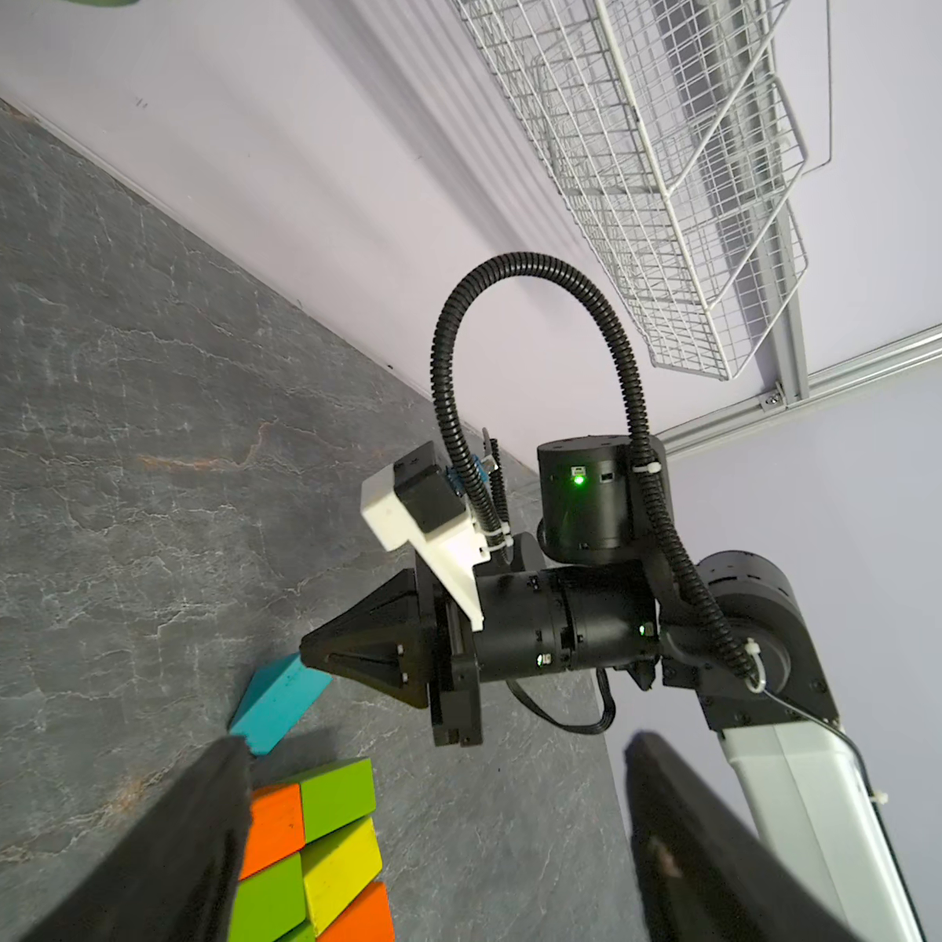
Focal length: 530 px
Q: Sideways move to line up with the green brick @ (338, 796), please.
A: Left by 0.053 m.
Q: How much distance separates the camera from the green brick @ (338, 796)?
A: 0.317 m.
